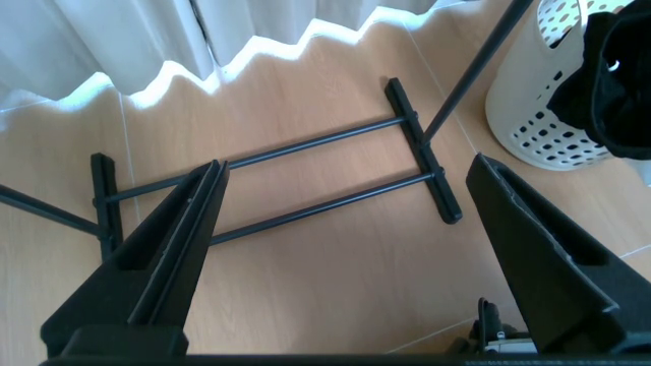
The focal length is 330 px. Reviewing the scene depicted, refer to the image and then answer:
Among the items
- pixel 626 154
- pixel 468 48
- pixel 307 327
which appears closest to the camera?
pixel 626 154

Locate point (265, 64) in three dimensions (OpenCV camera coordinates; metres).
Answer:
(-0.159, -0.336, 0.939)

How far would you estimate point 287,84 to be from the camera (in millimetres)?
916

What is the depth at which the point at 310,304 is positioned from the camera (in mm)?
719

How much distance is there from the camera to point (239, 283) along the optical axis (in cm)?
72.6

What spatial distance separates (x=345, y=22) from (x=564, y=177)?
0.71 metres

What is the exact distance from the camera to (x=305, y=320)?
0.71 m

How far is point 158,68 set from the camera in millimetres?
858

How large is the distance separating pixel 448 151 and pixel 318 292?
48.1cm

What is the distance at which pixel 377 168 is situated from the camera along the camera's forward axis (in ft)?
2.74

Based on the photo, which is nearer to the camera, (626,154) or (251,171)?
(626,154)

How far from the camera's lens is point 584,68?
1.715 feet

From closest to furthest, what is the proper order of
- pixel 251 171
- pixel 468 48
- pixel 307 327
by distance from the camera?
pixel 307 327 → pixel 251 171 → pixel 468 48

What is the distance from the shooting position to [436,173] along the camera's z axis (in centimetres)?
79.9

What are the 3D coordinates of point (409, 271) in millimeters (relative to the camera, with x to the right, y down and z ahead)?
(196, 201, 747)

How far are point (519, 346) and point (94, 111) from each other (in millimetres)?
1050

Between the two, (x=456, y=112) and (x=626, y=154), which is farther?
(x=456, y=112)

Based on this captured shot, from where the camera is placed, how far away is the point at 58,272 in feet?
2.33

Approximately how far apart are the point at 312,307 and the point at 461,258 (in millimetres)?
355

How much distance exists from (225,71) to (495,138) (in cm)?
75.4

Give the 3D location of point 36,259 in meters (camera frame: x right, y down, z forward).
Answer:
(-0.628, 0.169, 0.720)

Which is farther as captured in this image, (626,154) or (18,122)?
(18,122)

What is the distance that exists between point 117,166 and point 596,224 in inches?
46.49
